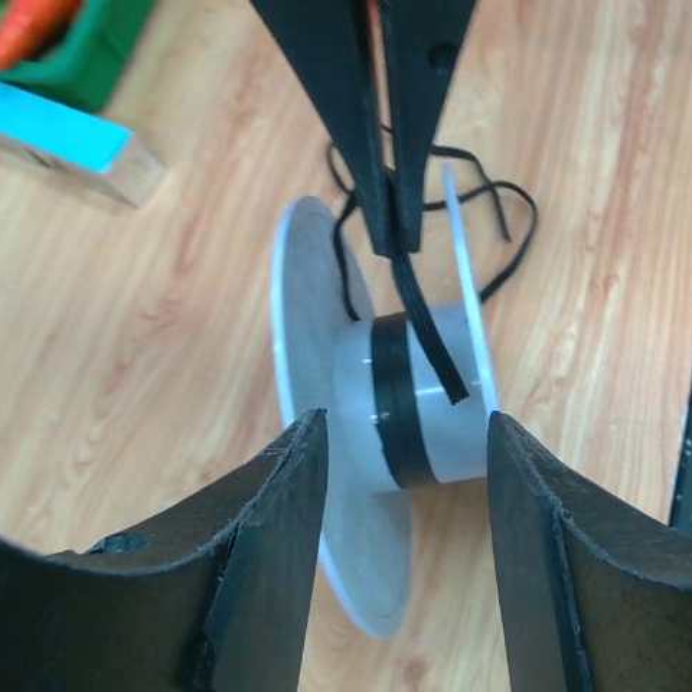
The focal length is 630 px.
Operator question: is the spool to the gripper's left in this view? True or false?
true
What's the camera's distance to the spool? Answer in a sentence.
It's about 26.0 cm away.
